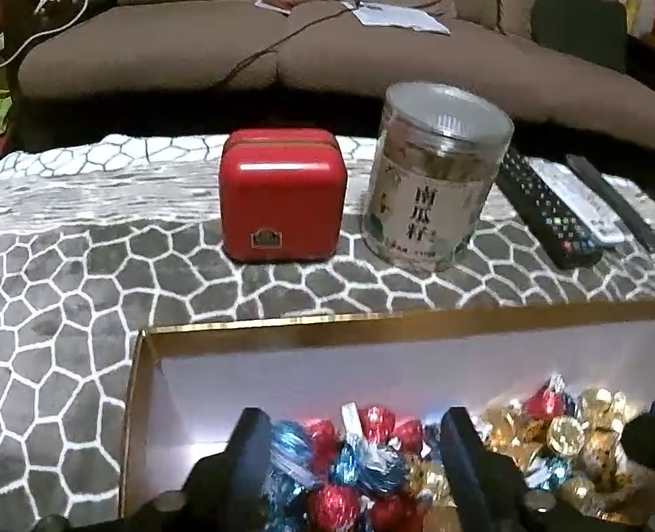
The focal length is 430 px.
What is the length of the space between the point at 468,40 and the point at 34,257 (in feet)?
3.111

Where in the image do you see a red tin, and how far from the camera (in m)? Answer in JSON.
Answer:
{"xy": [282, 202], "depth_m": 0.242}

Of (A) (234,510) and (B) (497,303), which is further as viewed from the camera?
(B) (497,303)

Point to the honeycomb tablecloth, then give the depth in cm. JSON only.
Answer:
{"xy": [12, 331], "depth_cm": 21.6}

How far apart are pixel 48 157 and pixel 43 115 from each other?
555 mm

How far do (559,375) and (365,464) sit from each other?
107 mm

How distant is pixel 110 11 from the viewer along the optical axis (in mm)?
938

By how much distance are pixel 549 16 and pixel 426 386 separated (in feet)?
4.333

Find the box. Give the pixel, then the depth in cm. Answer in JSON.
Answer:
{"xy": [392, 323], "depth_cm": 14.0}

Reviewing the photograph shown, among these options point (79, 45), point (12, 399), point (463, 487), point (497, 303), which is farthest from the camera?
point (79, 45)

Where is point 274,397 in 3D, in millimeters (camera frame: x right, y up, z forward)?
(-20, -49, 156)

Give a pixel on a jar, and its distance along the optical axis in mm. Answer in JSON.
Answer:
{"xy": [433, 175], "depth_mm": 231}

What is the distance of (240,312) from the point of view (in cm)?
24.4

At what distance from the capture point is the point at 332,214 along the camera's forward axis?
10.00 inches

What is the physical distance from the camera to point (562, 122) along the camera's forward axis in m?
0.823

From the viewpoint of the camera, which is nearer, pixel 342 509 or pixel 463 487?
pixel 463 487

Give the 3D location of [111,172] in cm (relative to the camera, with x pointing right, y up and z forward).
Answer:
(-19.2, 8.7, 34.1)

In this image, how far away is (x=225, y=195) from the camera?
0.780 ft

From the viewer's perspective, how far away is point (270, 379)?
0.487 ft

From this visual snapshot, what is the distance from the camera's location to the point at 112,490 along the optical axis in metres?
0.161

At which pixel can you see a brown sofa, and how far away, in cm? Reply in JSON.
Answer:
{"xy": [404, 59], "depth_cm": 73.6}

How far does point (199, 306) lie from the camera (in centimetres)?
24.5
